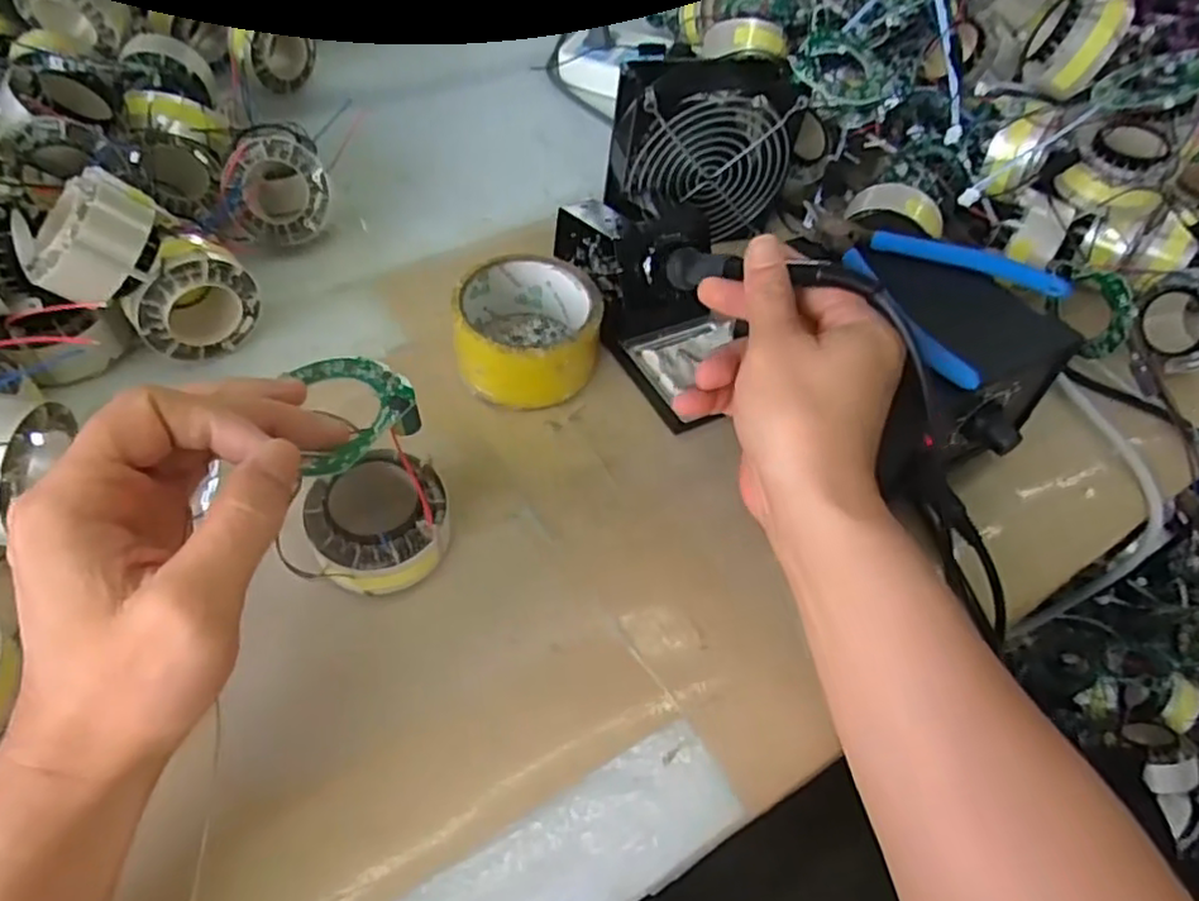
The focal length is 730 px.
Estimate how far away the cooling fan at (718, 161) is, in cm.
50.7
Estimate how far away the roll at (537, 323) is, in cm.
44.0
